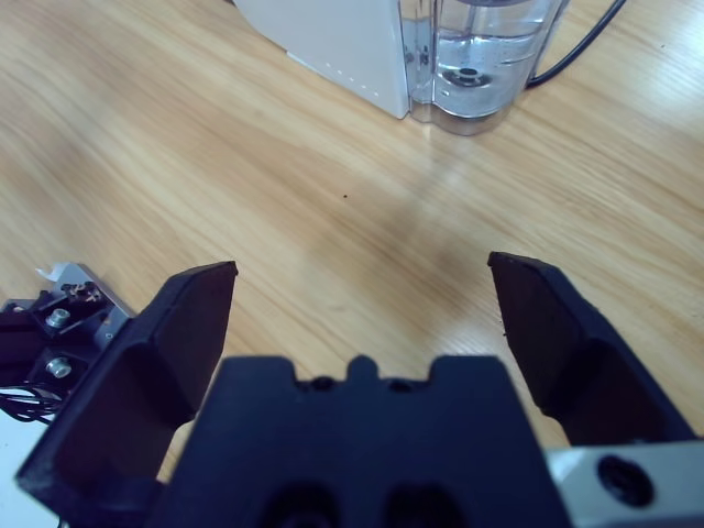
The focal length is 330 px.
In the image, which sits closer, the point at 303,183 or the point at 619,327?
the point at 619,327

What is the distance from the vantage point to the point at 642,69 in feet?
0.752

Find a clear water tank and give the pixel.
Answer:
(484, 55)

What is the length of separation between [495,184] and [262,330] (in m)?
0.216

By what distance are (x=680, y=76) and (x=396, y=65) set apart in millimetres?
210

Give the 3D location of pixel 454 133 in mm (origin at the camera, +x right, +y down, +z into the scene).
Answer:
(72, -113, 252)

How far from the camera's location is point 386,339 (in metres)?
0.249

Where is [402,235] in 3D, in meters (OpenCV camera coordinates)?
(0.032, -0.034, 0.254)

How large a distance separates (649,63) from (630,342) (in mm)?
203

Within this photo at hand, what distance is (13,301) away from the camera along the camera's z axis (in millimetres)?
280

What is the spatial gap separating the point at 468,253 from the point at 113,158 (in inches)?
13.58

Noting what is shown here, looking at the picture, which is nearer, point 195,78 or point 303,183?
point 303,183

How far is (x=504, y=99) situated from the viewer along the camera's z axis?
217mm

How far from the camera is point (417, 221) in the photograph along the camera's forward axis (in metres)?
0.253

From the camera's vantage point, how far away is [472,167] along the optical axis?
0.248 meters

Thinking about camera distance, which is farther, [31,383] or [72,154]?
[72,154]

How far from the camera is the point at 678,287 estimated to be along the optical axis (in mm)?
214

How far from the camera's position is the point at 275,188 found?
0.917 ft
